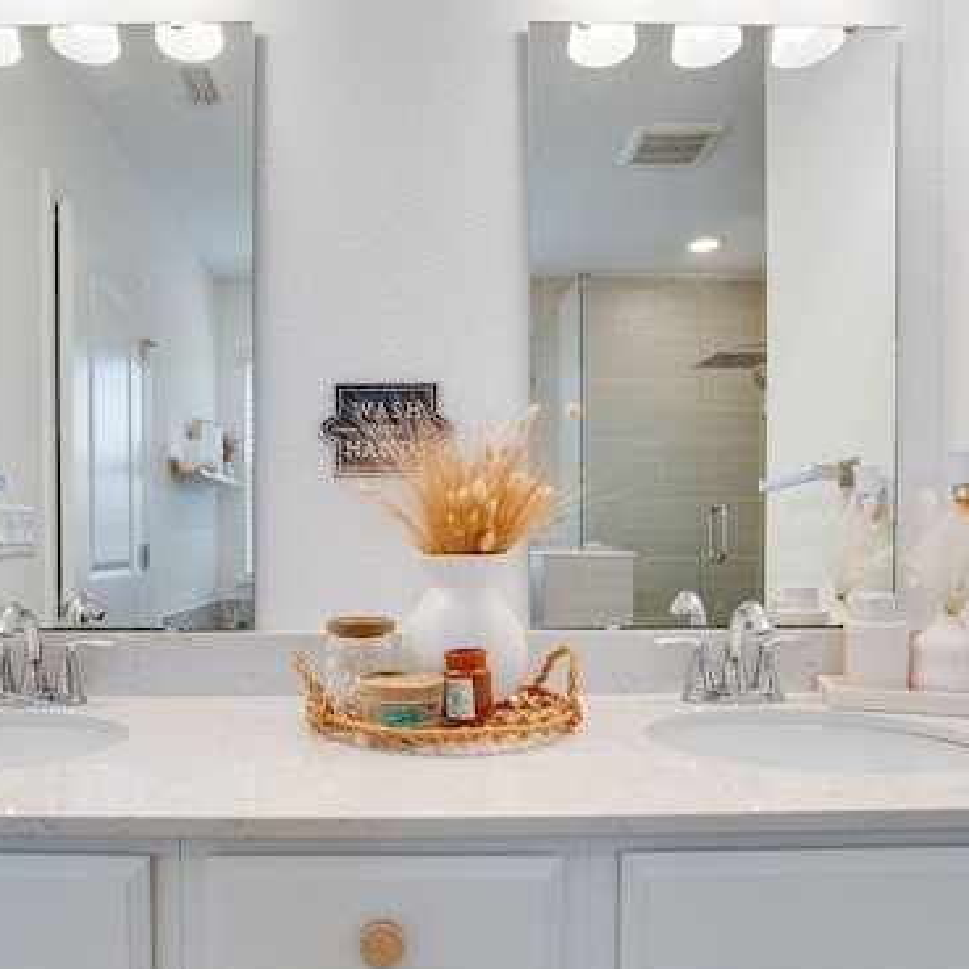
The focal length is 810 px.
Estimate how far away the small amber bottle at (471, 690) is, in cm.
102.6
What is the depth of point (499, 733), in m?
1.006
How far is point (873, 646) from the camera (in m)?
1.201
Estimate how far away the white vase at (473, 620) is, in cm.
110.1
